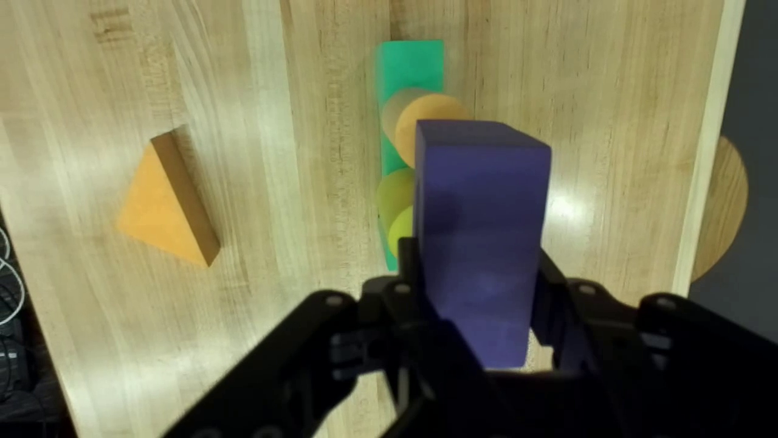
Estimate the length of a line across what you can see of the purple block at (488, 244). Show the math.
Actual size: about 3.9 cm
Edges: (418, 242), (540, 247)
Size in pixels = sqrt((540 - 418)^2 + (247 - 242)^2) = 122 px
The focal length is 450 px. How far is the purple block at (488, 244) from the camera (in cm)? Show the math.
Distance = focal length * actual size / size in pixels = 450 * 3.9 / 122 = 14.4 cm
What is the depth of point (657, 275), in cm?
43.7
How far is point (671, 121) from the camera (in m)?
0.385
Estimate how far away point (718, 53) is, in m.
0.370
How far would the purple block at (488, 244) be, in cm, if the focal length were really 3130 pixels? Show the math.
Distance = focal length * actual size / size in pixels = 3130 * 3.9 / 122 = 100.1 cm
